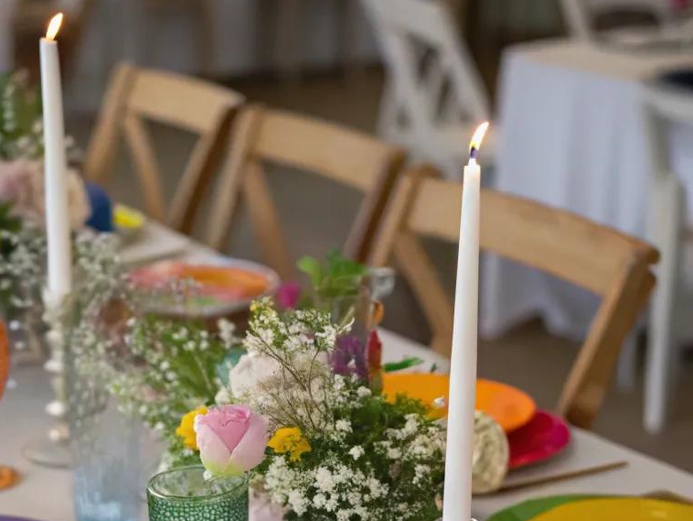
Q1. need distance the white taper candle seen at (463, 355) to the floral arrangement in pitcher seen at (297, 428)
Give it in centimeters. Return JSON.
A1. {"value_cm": 20.8}

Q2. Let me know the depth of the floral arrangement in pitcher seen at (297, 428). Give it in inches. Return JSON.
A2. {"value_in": 73.0}

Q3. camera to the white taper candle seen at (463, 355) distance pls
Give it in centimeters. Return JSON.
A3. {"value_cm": 168.4}

